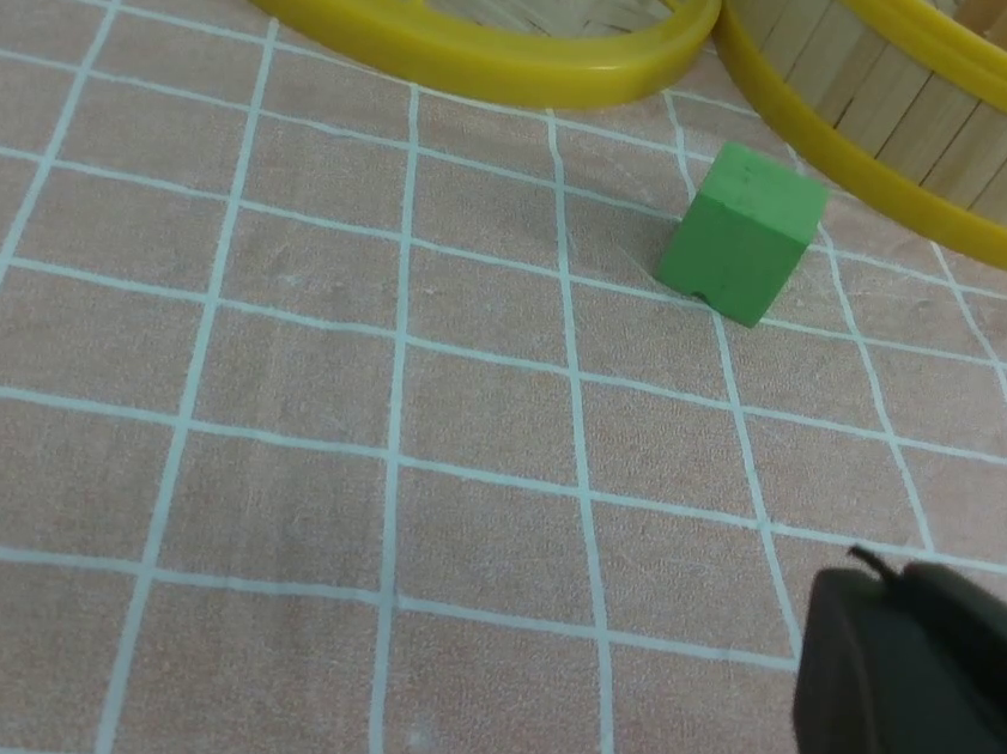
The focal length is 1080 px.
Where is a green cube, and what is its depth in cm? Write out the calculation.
Position in the image: (741, 232)
Edges: (705, 302), (783, 165)
Size in pixels = sqrt((783 - 705)^2 + (302 - 165)^2) = 158 px
Physical size: about 4.6 cm
Distance = focal length * physical size / size in pixels = 1080 * 4.6 / 158 = 31.4 cm
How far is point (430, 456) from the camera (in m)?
0.255
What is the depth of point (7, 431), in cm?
22.6
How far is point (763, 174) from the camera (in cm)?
31.9
